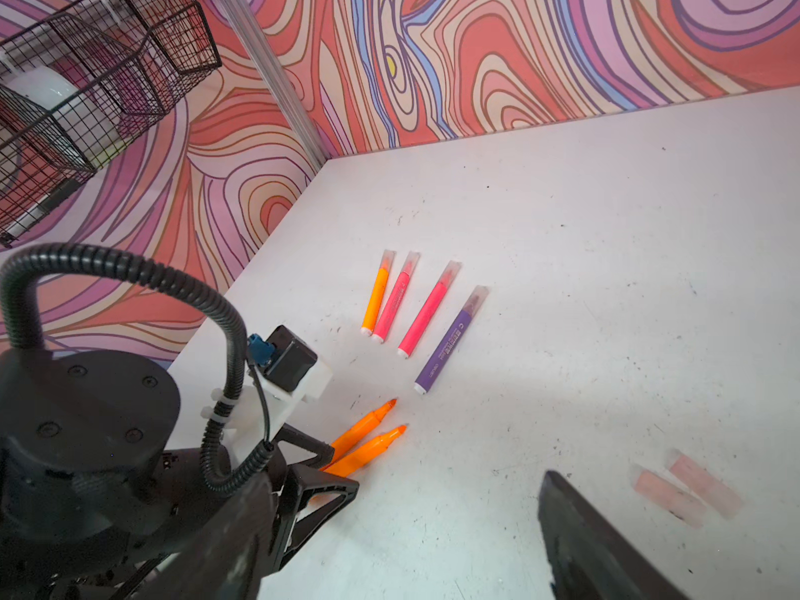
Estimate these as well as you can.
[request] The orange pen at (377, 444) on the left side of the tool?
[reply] yes
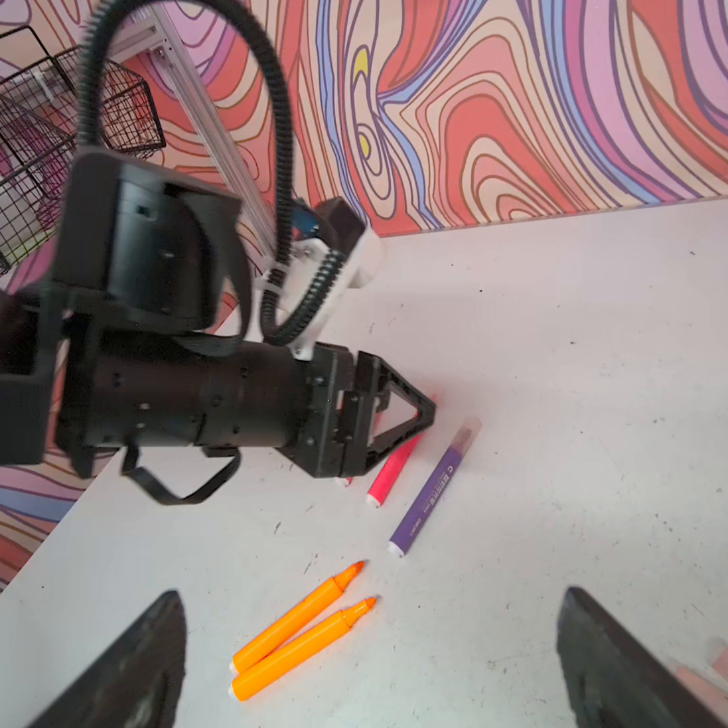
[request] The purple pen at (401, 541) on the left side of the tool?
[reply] no
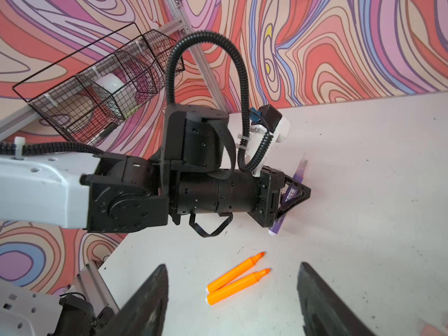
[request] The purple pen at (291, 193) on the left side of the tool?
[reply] no
